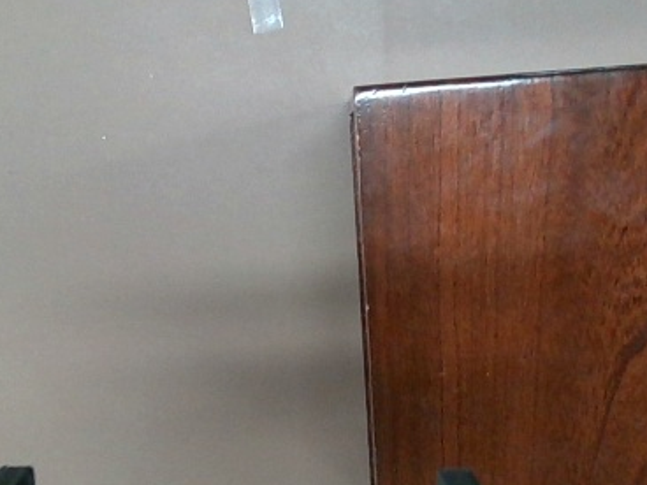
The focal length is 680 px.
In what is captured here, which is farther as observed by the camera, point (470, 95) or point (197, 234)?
point (197, 234)

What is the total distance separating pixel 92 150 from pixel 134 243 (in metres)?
0.085

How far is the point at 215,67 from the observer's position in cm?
54.2

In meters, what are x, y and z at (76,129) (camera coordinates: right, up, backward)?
(-0.205, 0.094, -0.551)

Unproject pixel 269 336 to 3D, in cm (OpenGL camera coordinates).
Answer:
(-4.6, -8.0, -57.8)

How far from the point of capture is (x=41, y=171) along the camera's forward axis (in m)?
0.557

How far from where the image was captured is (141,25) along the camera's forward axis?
1.761ft

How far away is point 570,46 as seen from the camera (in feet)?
1.764

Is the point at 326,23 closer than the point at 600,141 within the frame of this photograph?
No

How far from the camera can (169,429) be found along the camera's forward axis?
59.3 cm

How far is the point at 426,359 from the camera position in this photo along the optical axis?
362mm

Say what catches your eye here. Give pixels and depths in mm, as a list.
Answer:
- box [602, 336]: 359 mm

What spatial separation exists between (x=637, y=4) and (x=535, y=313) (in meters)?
0.308

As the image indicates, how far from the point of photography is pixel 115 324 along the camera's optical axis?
578mm

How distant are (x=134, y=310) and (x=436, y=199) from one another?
12.82 inches

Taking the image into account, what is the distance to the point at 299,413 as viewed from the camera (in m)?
0.589

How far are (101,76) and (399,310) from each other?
1.100 feet

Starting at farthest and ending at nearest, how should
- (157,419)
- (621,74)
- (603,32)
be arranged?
(157,419) → (603,32) → (621,74)
